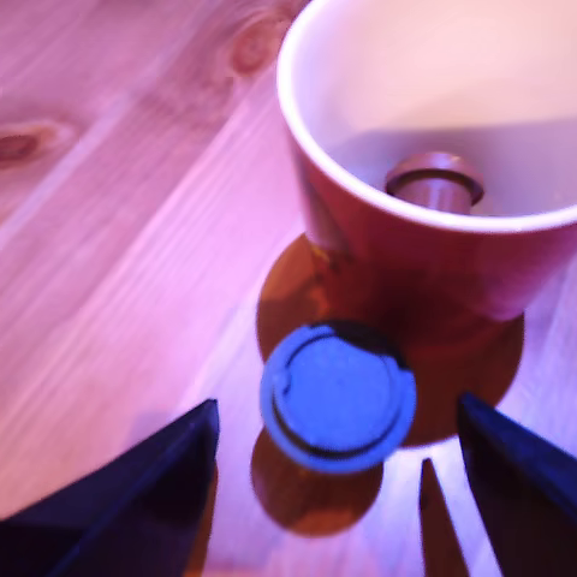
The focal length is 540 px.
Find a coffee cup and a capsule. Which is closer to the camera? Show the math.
Coffee cup: at (473, 144), depth ~ 17.2 cm
Capsule: at (337, 394), depth ~ 12.4 cm
Comparison: 12.4 < 17.2
Closer to the camera: capsule
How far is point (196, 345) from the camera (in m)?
0.171
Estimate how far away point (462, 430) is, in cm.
12.3
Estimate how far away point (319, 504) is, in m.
0.149
